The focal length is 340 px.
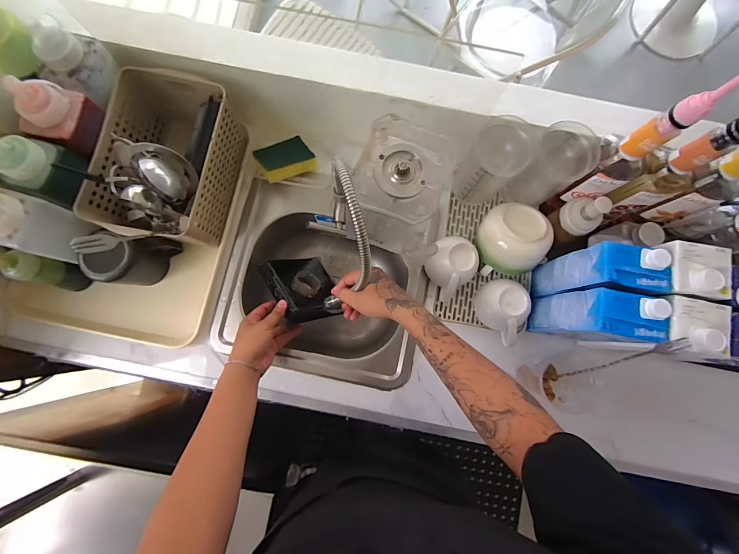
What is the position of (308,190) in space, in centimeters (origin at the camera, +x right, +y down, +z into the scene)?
(-12.2, -17.3, 68.5)

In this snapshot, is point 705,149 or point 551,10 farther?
point 551,10

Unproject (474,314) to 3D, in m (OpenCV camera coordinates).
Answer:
(0.193, 0.068, 0.627)

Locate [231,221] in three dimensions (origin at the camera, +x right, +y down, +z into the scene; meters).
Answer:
(-0.263, -0.107, 0.653)

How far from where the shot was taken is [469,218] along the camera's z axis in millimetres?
659

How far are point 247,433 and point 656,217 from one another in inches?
29.01

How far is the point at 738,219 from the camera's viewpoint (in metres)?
0.471

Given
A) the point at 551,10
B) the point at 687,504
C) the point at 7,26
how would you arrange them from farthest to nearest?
the point at 551,10 → the point at 687,504 → the point at 7,26

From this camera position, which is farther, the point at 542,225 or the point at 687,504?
the point at 687,504

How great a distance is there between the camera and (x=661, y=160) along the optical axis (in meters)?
0.483

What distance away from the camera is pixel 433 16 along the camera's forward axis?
163.3cm

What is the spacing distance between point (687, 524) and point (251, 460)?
1.266 metres

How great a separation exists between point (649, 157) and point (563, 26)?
41.30 inches

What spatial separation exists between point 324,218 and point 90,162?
0.378 m

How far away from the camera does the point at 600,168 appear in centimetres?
51.0

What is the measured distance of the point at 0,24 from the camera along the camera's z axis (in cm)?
45.7

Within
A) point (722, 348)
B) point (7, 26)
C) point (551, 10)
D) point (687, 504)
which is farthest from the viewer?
point (551, 10)

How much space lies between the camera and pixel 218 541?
0.359 meters

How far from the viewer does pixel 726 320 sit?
1.428 feet

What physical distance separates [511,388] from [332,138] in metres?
0.528

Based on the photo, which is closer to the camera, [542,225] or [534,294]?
[542,225]

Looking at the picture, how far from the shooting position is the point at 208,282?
63.2cm

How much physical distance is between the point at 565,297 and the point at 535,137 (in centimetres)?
24.6
